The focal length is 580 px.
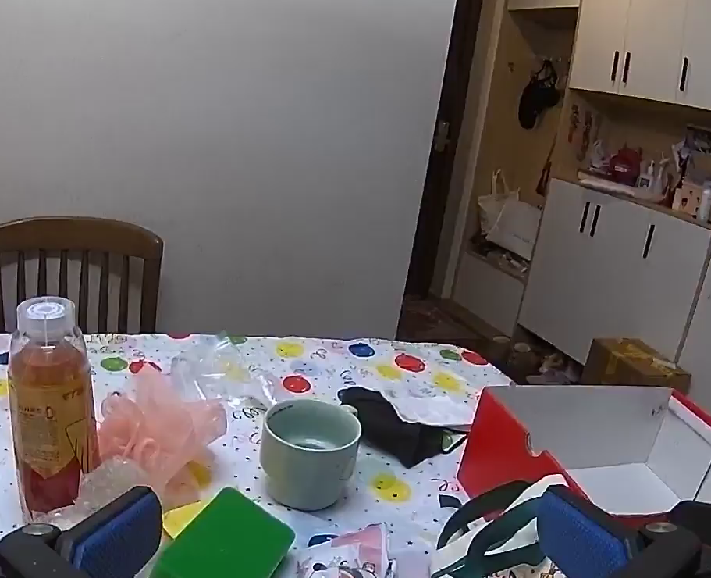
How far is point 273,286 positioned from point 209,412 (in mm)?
1096

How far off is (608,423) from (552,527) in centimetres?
58.1

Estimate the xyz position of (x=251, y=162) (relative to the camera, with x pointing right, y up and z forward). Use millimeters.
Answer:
(-263, 325, 1459)

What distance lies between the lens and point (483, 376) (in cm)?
86.6

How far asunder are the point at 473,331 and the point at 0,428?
302.0cm

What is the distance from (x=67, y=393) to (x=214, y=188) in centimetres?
111.3

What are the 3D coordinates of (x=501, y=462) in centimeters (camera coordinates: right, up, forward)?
(13.7, -15.9, 51.7)

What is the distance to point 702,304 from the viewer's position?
6.662 ft

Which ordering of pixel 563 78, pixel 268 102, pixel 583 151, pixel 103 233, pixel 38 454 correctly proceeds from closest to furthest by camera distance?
pixel 38 454 < pixel 103 233 < pixel 268 102 < pixel 583 151 < pixel 563 78

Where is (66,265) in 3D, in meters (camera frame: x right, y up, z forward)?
(-0.715, 0.073, 1.328)

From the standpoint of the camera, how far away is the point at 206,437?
49.9 cm

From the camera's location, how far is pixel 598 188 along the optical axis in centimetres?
260.0

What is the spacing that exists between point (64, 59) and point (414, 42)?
3.009 feet

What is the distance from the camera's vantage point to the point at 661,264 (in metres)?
2.23

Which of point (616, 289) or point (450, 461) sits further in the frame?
point (616, 289)

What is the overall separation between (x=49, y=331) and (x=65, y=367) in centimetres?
2.9

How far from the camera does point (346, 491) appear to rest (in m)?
0.55

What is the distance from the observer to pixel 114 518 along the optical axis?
0.10 meters

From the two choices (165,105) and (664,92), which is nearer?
(165,105)

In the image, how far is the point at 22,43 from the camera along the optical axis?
1124 millimetres

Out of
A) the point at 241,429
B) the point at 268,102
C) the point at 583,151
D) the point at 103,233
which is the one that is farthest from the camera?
the point at 583,151

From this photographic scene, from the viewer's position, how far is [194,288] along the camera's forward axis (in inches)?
58.97

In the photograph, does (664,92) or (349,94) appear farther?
(664,92)
